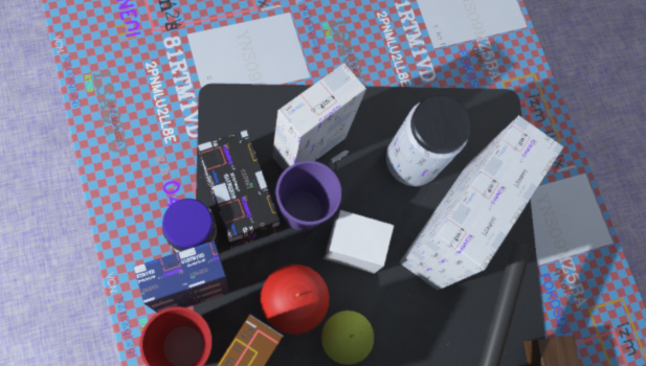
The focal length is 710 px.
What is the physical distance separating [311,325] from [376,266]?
0.105 meters

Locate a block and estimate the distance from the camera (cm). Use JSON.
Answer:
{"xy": [553, 362], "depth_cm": 84.3}

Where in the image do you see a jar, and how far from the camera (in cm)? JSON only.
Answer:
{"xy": [188, 225], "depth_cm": 78.6}

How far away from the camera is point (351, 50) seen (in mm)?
975

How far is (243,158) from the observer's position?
32.87 inches

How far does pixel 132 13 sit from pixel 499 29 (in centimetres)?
51.5

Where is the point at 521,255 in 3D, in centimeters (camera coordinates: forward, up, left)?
(79.3, -8.2, -22.3)

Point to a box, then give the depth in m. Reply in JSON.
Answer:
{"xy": [239, 189], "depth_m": 0.824}

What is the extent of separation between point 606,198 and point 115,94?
1176 millimetres

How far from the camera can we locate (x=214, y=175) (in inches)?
32.51

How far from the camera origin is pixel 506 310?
0.787 m

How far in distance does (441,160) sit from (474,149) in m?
0.157

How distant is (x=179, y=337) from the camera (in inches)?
33.28

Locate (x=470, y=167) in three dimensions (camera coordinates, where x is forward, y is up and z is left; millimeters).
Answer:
(873, 19, -183)

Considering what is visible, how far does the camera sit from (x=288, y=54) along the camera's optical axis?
96.3 centimetres

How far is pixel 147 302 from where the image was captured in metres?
0.703

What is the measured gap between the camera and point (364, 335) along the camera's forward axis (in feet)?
2.690

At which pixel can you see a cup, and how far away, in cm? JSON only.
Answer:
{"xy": [175, 343], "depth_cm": 84.3}
